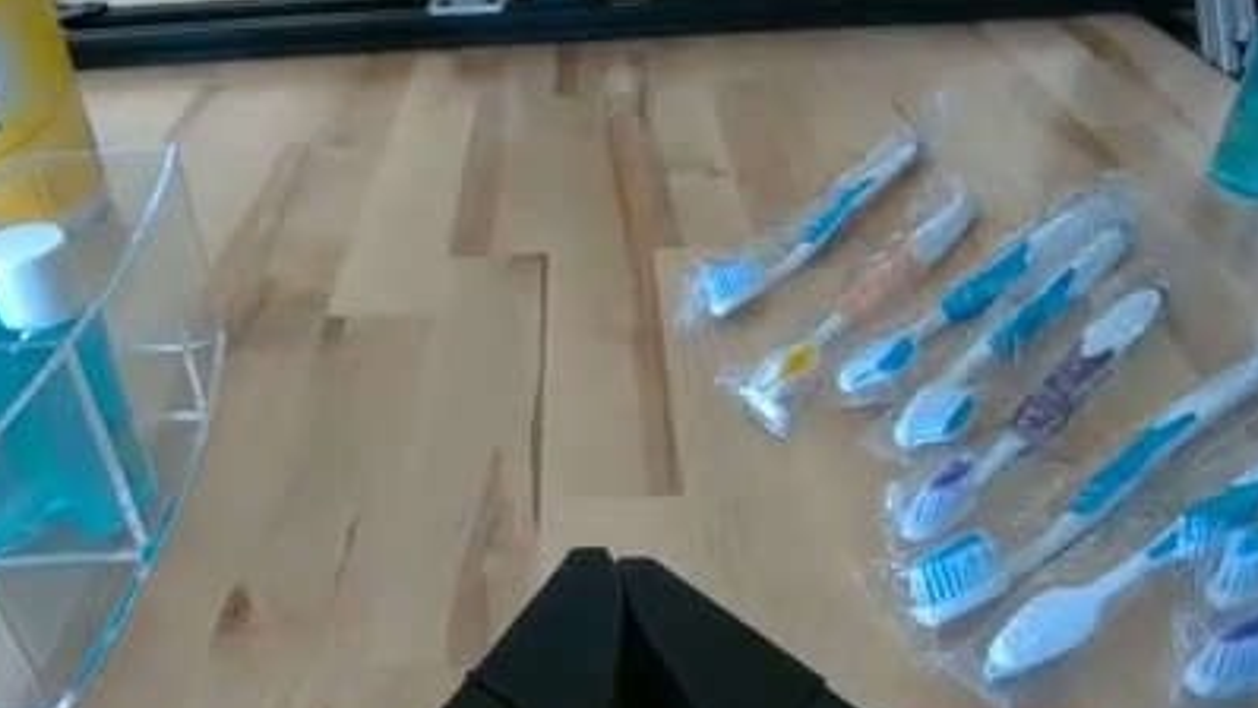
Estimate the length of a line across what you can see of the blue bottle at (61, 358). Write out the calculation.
True span ≈ 9.3 cm
Edges: (18, 224), (119, 534)
Span in the image = sqrt((119 - 18)^2 + (534 - 224)^2) = 326 px
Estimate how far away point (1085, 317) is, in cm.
36.8
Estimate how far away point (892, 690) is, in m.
0.250
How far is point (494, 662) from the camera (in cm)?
7.9
